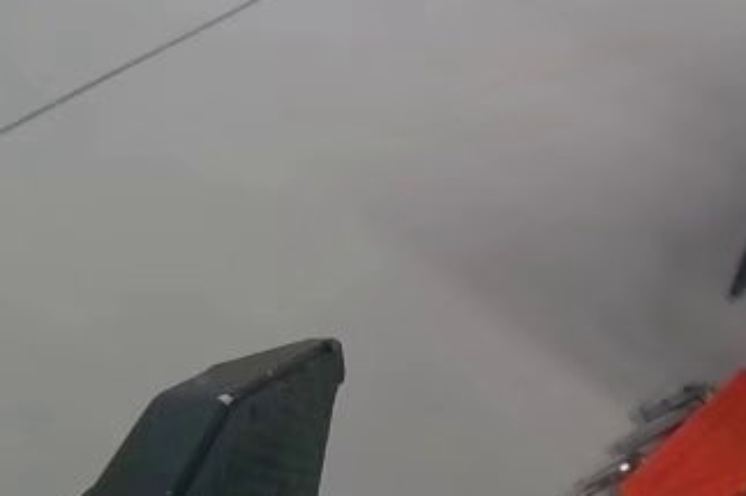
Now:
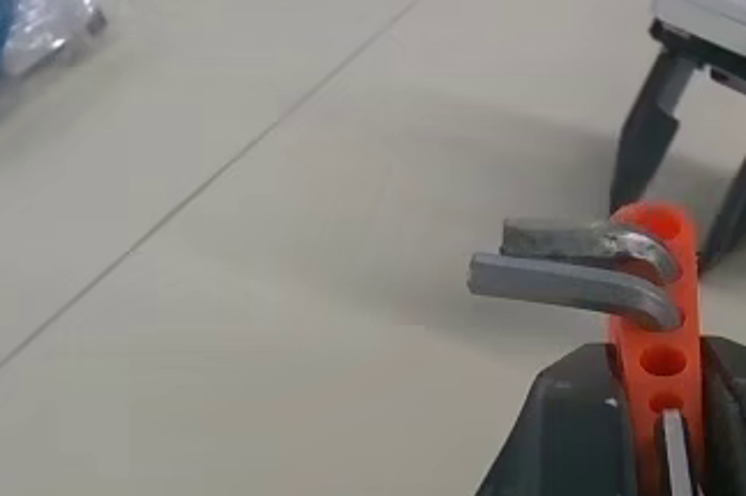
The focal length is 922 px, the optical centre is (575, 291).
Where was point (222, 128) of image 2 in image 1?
out of view
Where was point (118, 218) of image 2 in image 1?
out of view
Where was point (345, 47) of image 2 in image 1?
out of view
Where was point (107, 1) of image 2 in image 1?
out of view
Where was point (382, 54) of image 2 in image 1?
out of view
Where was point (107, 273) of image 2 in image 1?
out of view
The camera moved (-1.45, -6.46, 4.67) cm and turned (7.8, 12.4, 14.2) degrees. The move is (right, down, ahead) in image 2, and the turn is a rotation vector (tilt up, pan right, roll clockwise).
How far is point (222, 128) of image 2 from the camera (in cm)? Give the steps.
Same point in image 1: out of view, so can't triangulate
Depth by eye ~ 40.0 cm
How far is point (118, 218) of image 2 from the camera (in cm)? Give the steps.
Same point in image 1: out of view, so can't triangulate
Depth by eye ~ 34.6 cm
